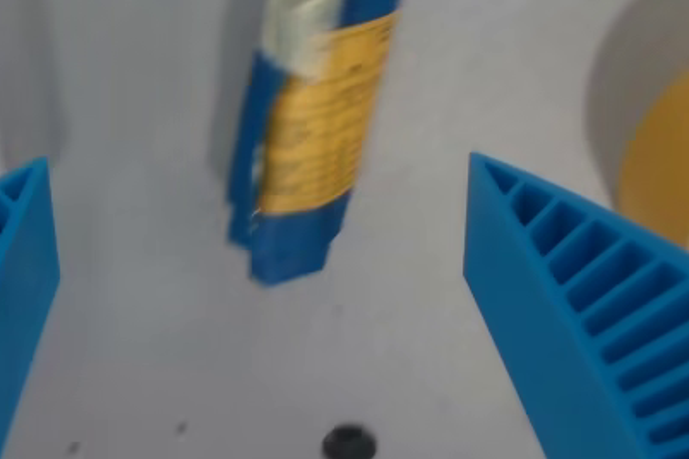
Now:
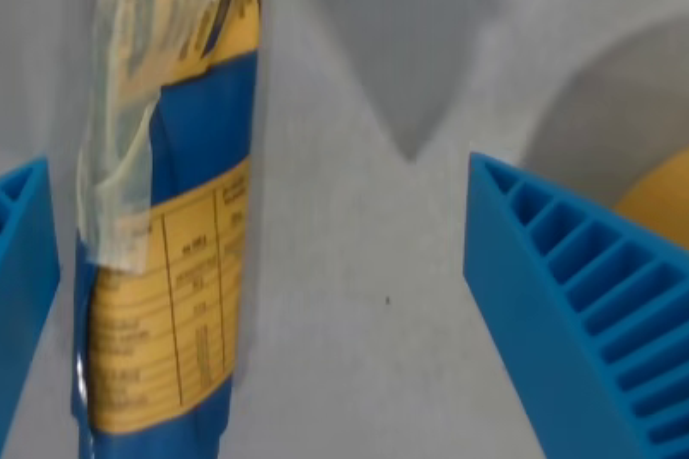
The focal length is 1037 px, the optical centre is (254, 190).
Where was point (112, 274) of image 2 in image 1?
[296, 80]
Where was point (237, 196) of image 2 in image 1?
[386, 38]
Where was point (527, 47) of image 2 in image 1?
out of view
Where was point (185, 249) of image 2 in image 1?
[348, 70]
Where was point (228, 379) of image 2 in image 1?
[349, 191]
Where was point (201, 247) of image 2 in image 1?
[357, 72]
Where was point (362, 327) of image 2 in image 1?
[450, 169]
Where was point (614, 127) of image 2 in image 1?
[676, 26]
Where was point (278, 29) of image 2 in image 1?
out of view
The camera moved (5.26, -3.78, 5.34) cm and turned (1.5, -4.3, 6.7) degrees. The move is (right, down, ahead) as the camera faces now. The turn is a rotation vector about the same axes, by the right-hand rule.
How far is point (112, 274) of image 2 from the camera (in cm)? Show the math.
In image 1: (296, 80)
Lens distortion: small
Without the rotation = (296, 80) rotated by (-1.5, 4.3, -6.7) degrees = (362, 98)
Parallax in x = 362 - 112 = 250 px
Pixels from centre = 362 - 254 = 108 px
Depth = (focal length * move right - pixels from centre * move ahead) / parallax = (1037 * 5.26 - 108 * 5.34) / 250 = (5454.62 - 576.72) / 250 = 4877.9 / 250 = 19.5 cm
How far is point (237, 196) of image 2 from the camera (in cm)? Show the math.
In image 1: (386, 38)
Lens distortion: small
Without the rotation = (386, 38) rotated by (-1.5, 4.3, -6.7) degrees = (448, 45)
Parallax in x = 448 - 237 = 211 px
Pixels from centre = 448 - 254 = 194 px
Depth = (focal length * move right - pixels from centre * move ahead) / parallax = (1037 * 5.26 - 194 * 5.34) / 211 = (5454.62 - 1035.96) / 211 = 4418.66 / 211 = 20.9 cm
